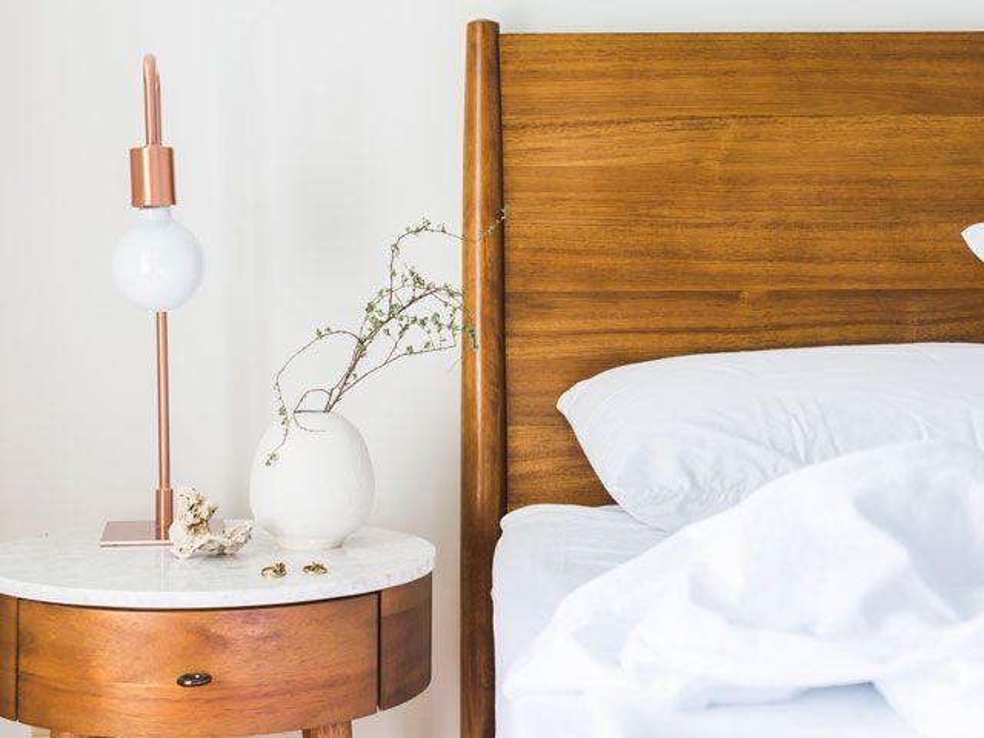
[INFO] the white ceramic vase at (312, 482) distance from lens: 2.23 meters
[INFO] the copper lamp stem at (163, 435) depth: 2.34 meters
[INFO] sensor-to-copper table lamp at (156, 289) distance: 2.30 meters
[INFO] the branch with small leaves at (389, 328) observed depth: 2.57 meters
